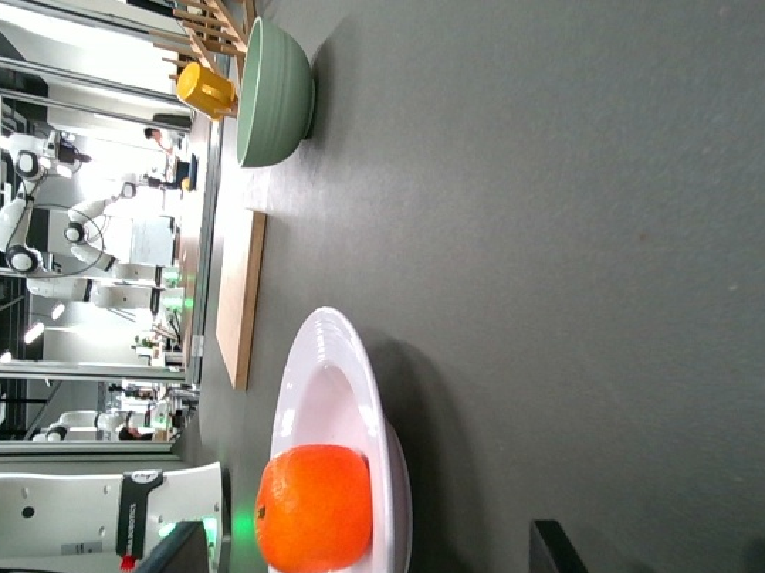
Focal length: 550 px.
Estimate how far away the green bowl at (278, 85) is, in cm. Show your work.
Physical span ≈ 10.9 cm
Edge pixels: (270, 163), (283, 32)
Apparent span = √((283 − 270)² + (163 − 32)²) = 132 px
Depth = focal length × physical span ÷ apparent span = 550 × 10.9 ÷ 132 = 45.4 cm
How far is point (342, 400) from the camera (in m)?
0.316
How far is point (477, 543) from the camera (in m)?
0.207
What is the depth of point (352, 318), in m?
0.361
